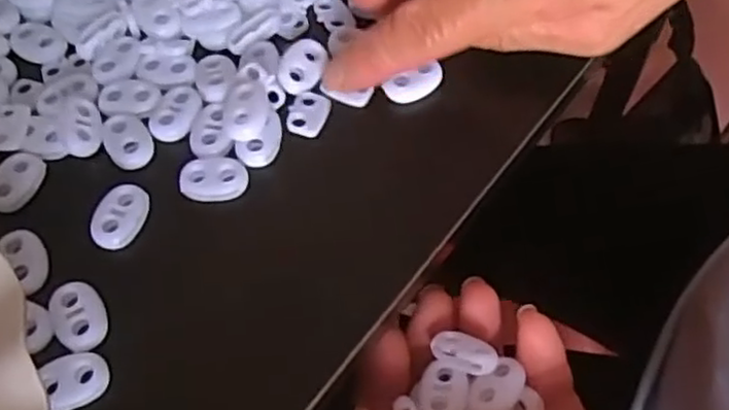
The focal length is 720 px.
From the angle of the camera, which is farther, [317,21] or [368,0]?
[317,21]

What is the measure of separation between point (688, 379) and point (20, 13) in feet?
1.01

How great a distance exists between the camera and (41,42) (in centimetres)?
27.7

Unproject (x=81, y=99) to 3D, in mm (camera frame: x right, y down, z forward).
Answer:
(-101, -38, 260)

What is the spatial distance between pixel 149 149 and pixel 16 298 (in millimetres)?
69

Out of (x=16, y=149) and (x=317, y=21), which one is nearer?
(x=16, y=149)

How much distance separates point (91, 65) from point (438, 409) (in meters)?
0.18

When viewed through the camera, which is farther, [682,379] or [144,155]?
[682,379]

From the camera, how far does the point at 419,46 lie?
23.4cm

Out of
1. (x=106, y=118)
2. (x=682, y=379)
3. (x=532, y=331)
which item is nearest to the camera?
(x=532, y=331)

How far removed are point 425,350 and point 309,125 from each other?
8.8 centimetres

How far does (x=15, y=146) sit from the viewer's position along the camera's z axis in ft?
0.83

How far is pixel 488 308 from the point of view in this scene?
244mm

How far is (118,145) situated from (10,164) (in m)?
0.04

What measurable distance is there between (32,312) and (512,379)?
15.2cm

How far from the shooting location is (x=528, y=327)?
0.766ft

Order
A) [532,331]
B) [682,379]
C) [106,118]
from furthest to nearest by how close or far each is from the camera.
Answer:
1. [682,379]
2. [106,118]
3. [532,331]

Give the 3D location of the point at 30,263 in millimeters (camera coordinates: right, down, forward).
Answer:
(-107, 19, 232)

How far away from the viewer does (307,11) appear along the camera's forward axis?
28.0 centimetres

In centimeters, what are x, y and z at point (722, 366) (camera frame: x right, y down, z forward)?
(14.1, 6.4, 28.6)

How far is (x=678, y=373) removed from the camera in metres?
0.31

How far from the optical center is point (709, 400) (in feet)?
0.93

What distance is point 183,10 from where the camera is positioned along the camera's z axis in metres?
0.27
